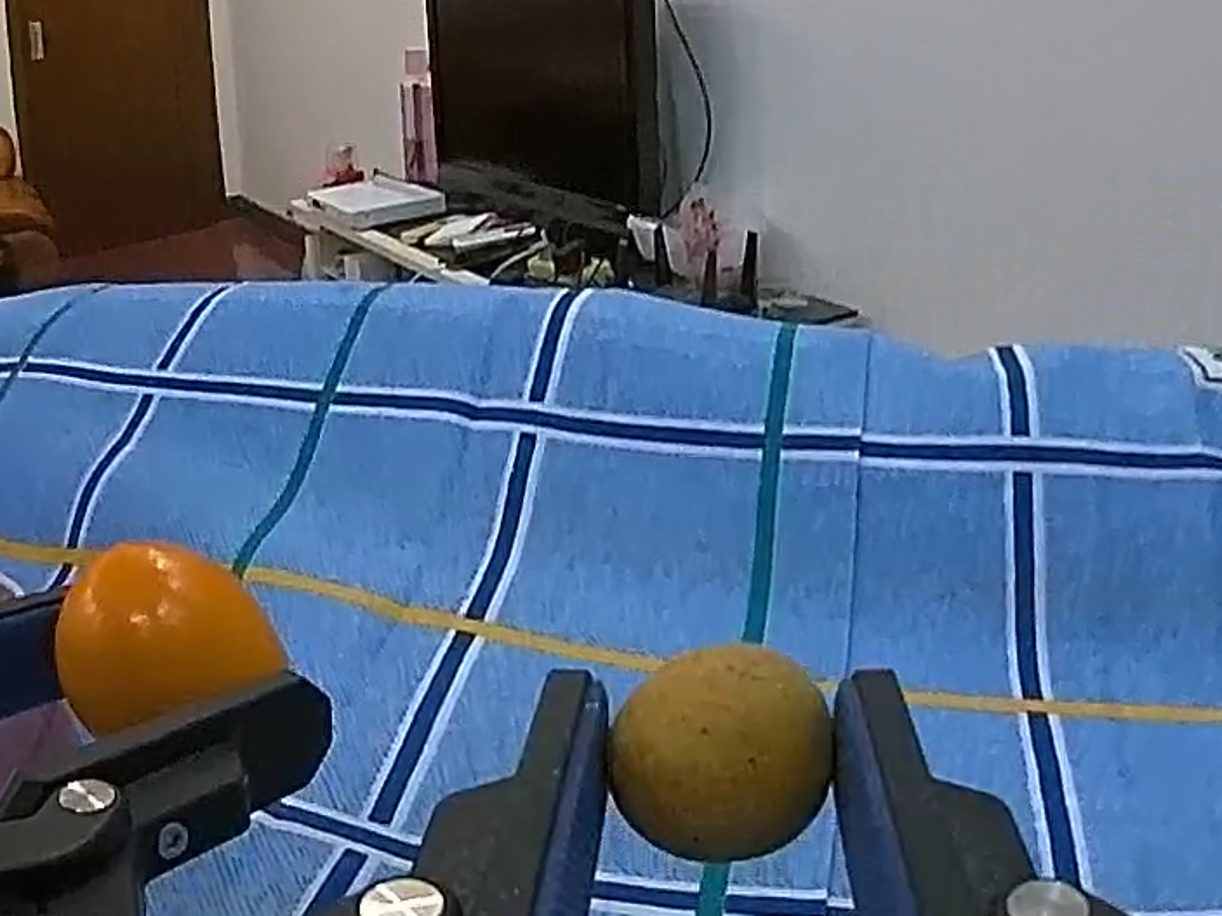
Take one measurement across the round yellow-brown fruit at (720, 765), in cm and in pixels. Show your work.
Physical size: about 2.4 cm
Edge pixels: (720, 647), (720, 861)
Size in pixels = 861 - 647 = 214 px
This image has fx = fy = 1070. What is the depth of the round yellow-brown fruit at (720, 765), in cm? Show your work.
Distance = focal length * physical size / size in pixels = 1070 * 2.4 / 214 = 12.0 cm
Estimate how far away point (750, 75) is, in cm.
167.3
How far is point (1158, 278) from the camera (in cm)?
122.0
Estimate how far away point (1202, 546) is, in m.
0.28
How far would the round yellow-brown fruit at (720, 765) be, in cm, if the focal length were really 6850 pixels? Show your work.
Distance = focal length * physical size / size in pixels = 6850 * 2.4 / 214 = 76.8 cm
